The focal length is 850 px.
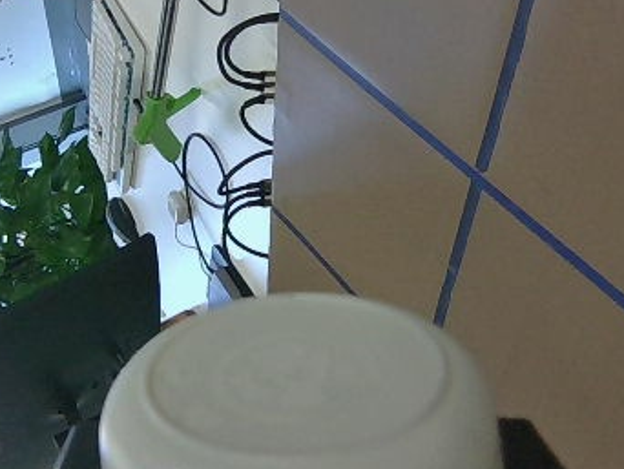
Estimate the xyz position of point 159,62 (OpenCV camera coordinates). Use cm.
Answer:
(-17.6, -19.8, 96.1)

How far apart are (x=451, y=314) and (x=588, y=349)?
0.14m

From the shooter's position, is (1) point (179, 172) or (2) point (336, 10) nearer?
(2) point (336, 10)

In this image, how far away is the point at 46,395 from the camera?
1.15 m

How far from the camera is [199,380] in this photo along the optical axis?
0.409ft

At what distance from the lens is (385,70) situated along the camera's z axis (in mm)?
624

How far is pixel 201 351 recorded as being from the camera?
13.2 centimetres

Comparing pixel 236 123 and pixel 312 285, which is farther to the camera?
pixel 236 123

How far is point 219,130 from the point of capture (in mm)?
1098

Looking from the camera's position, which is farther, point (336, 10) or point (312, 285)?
point (312, 285)

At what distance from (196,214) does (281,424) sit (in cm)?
120.7

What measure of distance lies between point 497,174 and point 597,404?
0.546 feet

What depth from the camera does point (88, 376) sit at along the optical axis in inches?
46.79

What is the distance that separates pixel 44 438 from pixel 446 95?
2.935 feet

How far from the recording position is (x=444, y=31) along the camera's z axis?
0.55 metres

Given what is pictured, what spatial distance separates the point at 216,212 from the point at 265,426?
112.9 cm

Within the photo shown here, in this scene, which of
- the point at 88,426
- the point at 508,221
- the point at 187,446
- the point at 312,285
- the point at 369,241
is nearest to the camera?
the point at 187,446

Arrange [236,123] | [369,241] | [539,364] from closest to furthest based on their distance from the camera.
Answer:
[539,364]
[369,241]
[236,123]

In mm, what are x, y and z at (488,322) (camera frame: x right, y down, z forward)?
(130, 64, 657)

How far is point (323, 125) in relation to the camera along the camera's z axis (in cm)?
73.1

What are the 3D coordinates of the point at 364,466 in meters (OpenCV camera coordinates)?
(0.006, 0.028, 0.108)

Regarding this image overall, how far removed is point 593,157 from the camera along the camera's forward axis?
0.50m

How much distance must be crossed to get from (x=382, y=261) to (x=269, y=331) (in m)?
0.62
